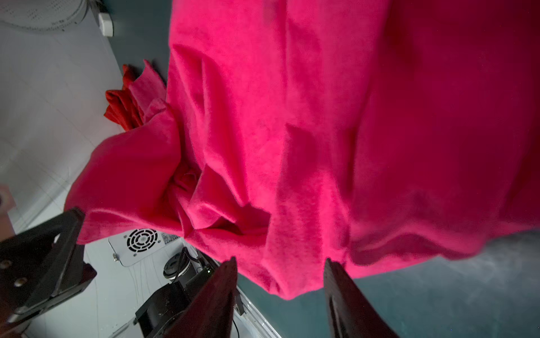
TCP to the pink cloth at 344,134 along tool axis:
0.7 inches
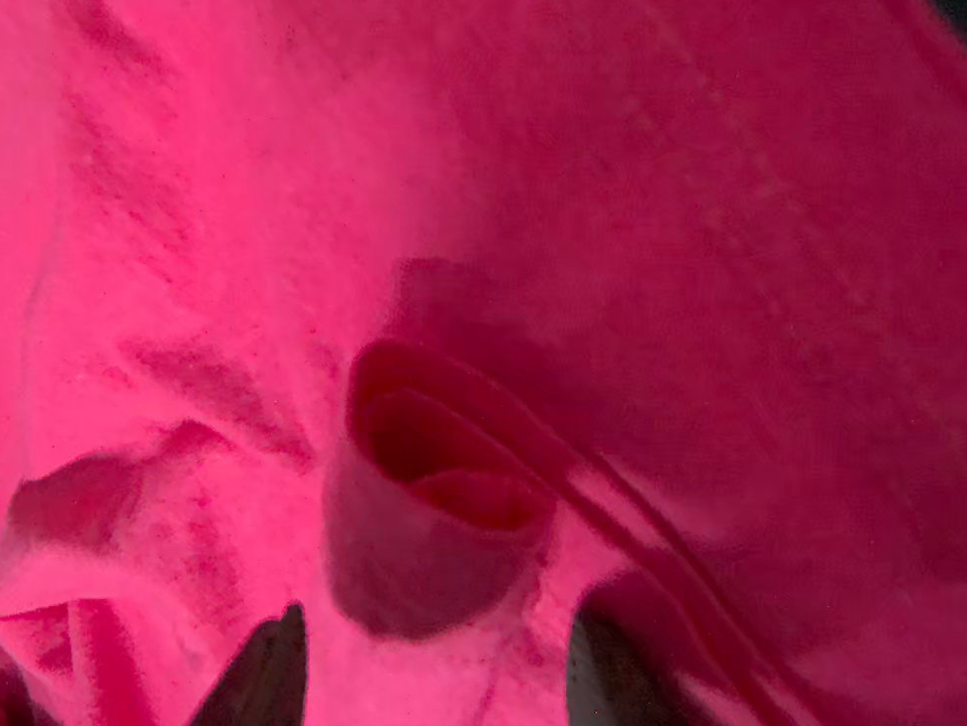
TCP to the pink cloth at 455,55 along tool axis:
1.0 inches
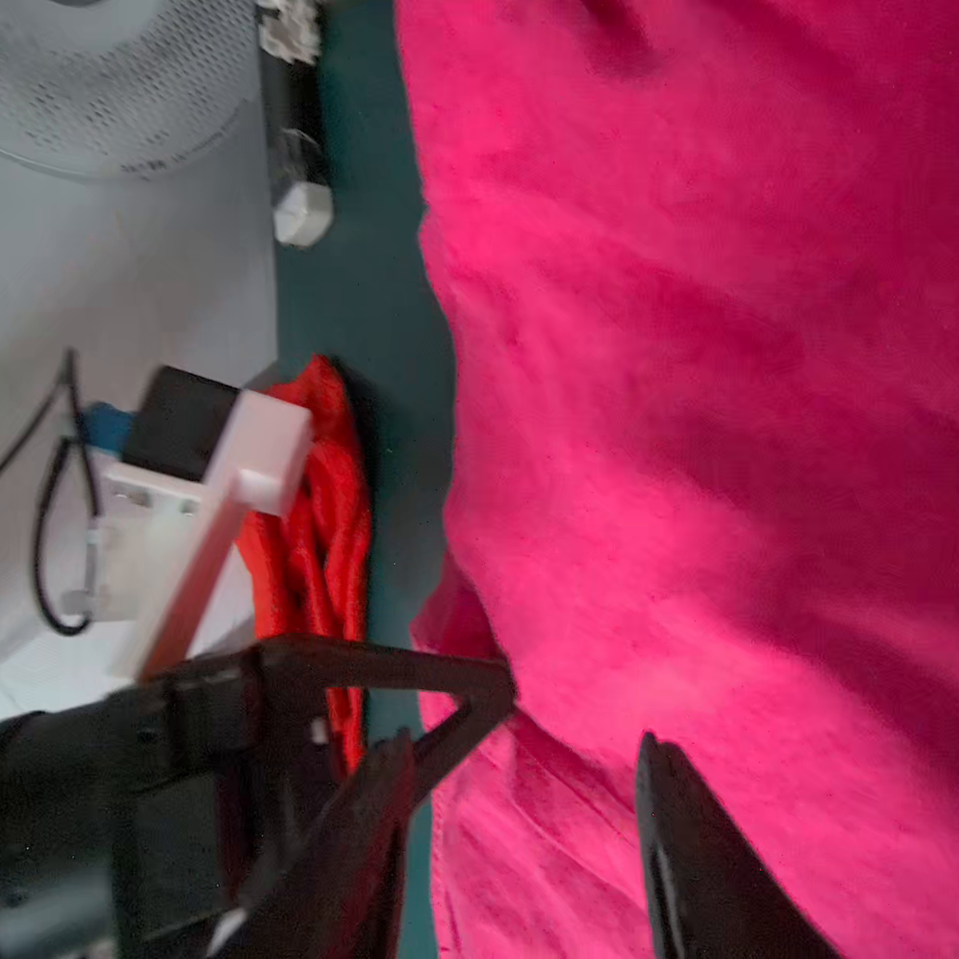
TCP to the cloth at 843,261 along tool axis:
1.3 inches
